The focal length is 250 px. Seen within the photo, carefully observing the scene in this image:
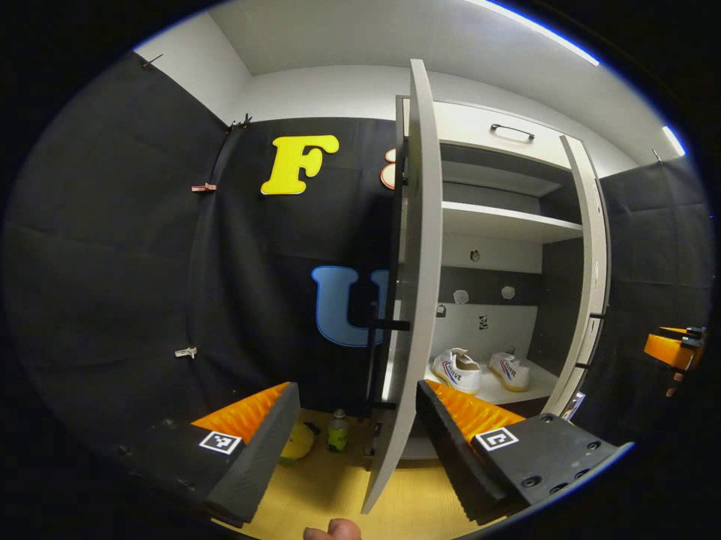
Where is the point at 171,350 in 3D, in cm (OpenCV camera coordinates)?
(-66.0, 32.3, 60.4)

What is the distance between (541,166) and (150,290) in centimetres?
119.5

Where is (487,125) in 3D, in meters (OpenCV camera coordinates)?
(0.308, -0.392, 0.414)

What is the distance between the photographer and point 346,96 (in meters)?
0.882

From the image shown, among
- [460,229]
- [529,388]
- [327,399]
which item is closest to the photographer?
[529,388]

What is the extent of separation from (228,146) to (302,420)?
53.70 inches

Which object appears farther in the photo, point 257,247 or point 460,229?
point 257,247

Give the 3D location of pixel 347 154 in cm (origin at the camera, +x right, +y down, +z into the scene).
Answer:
(-4.8, -51.1, 83.2)

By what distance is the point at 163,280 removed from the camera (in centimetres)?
60.9

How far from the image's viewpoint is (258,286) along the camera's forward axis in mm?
838

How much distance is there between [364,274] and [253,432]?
2.458 ft

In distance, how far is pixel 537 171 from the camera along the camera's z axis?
45.3 centimetres

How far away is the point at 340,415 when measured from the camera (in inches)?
22.43

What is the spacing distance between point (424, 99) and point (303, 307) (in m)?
0.788

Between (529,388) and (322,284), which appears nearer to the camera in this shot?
(529,388)

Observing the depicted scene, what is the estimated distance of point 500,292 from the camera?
0.661m

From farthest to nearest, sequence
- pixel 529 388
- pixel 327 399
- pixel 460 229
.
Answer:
pixel 327 399
pixel 460 229
pixel 529 388

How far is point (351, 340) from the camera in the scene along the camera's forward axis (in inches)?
32.34

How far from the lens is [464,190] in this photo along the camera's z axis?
677mm

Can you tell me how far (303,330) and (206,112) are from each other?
1154mm

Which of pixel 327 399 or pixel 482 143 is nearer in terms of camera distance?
pixel 482 143

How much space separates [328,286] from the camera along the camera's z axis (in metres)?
0.827

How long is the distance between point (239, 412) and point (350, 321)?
0.743 meters
